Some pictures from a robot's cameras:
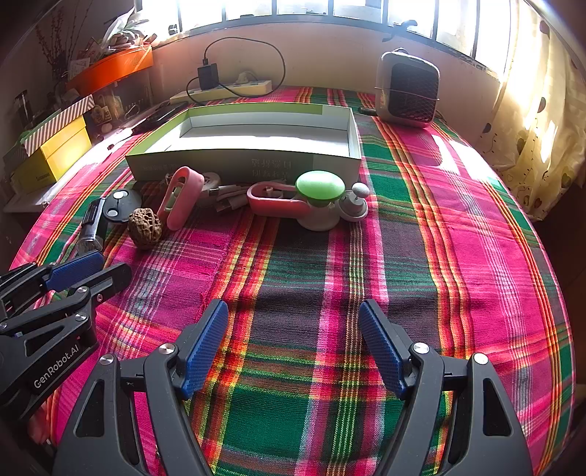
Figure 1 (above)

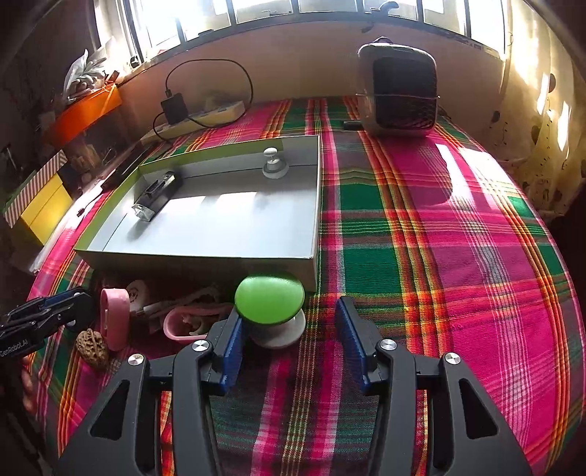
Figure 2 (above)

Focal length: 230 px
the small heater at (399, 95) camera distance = 206 millimetres.
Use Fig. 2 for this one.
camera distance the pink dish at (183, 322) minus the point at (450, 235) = -28 millimetres.
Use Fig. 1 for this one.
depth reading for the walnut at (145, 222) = 136 millimetres.
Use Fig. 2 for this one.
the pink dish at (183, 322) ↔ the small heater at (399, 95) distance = 313 millimetres.
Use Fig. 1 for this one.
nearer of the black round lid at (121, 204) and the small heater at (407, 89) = The black round lid.
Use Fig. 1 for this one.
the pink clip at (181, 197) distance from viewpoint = 149 millimetres.
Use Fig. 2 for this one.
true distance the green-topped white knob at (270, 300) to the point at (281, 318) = 11 millimetres.
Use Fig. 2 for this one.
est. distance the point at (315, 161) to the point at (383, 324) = 172 millimetres.
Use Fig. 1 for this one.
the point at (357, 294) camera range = 126 millimetres.
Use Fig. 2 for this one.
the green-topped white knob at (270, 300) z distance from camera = 102 millimetres.
